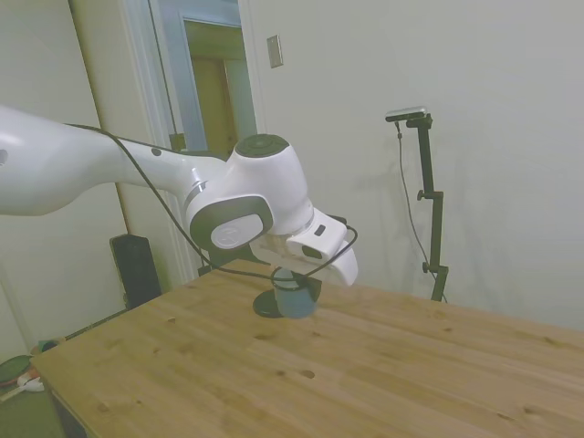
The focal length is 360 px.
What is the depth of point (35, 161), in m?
0.348
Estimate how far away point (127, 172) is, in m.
0.495
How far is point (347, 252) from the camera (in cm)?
54.7
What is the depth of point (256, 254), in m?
0.665
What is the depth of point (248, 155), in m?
0.455
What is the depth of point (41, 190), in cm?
35.9
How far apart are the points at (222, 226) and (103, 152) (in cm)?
16.9
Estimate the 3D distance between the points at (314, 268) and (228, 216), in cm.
19.6
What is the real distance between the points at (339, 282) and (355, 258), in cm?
4.6
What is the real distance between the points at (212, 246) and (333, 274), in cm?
20.1
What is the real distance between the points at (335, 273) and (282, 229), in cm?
11.6
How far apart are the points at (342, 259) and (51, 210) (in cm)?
37.4
